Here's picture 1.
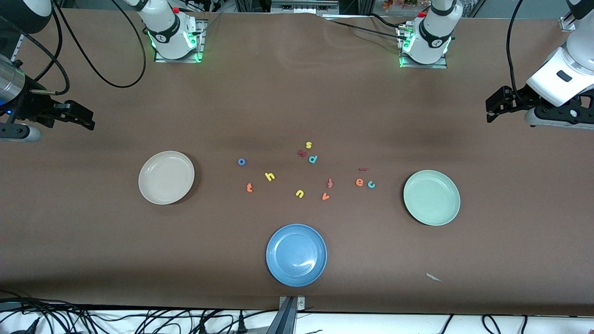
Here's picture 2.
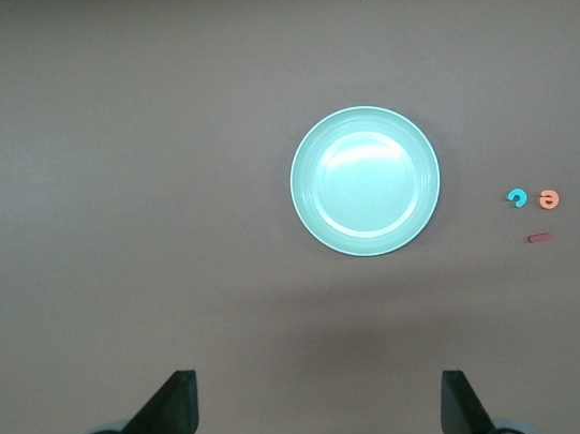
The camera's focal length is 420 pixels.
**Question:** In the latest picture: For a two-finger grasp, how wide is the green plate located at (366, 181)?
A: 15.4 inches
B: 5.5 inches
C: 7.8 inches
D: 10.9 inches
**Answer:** C

